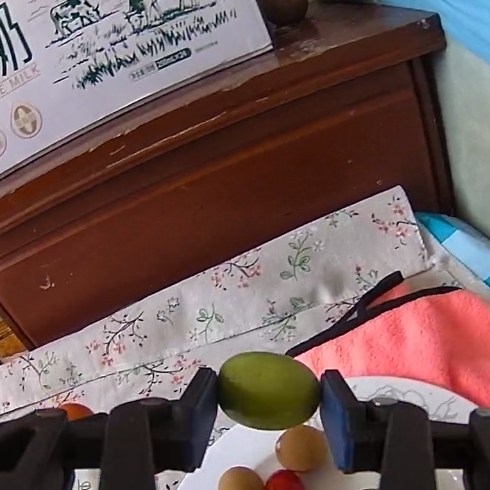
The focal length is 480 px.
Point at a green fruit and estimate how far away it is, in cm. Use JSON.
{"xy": [267, 390], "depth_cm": 13.2}
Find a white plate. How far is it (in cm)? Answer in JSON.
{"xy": [242, 446], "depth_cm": 27.5}
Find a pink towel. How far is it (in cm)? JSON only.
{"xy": [452, 341], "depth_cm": 27.2}
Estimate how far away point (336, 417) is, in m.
0.11
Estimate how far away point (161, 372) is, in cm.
38.2
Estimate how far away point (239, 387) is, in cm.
13.3
